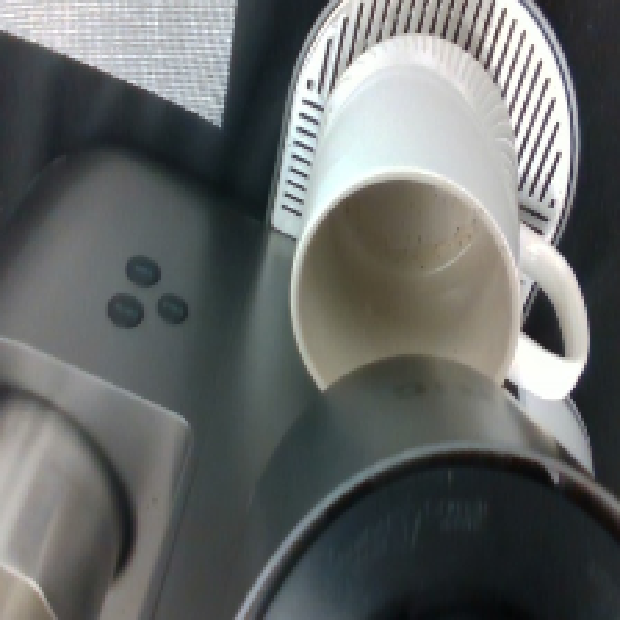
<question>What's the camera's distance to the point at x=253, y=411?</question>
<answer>About 30.7 cm from the camera.</answer>
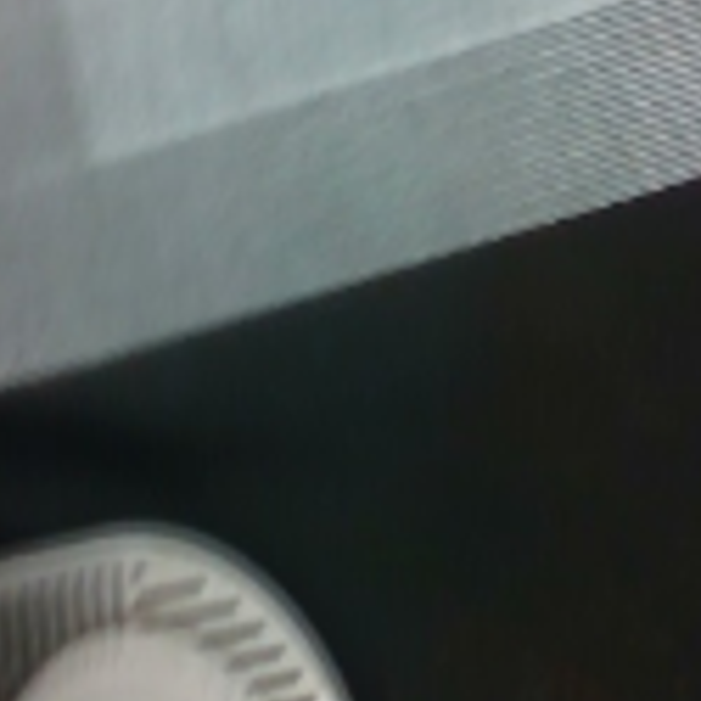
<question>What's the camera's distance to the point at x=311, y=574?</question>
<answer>About 44.1 cm from the camera.</answer>
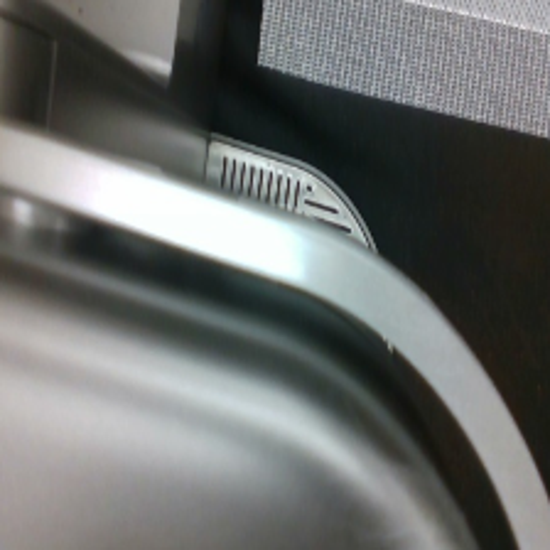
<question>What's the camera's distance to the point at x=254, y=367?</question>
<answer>About 9.3 cm from the camera.</answer>
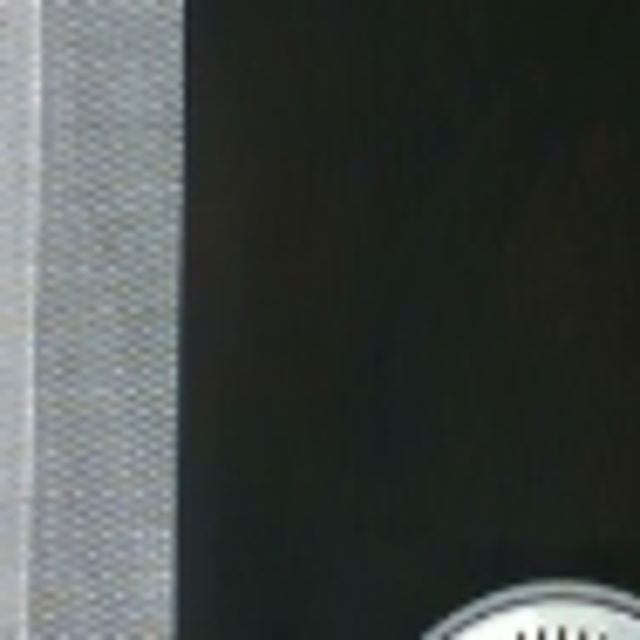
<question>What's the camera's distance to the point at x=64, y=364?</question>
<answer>About 49.5 cm from the camera.</answer>
